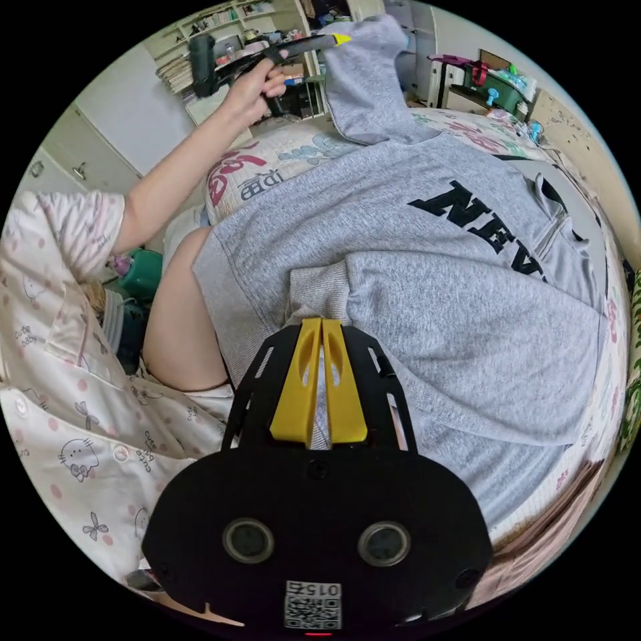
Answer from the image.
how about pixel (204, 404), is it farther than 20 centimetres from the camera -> Yes
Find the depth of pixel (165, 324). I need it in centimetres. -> 24.4 centimetres
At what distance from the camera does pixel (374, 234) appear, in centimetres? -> 20.6 centimetres
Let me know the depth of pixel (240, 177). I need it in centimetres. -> 30.2 centimetres
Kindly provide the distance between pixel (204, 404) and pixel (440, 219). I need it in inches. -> 18.5 inches
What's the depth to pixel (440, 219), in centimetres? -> 19.5 centimetres
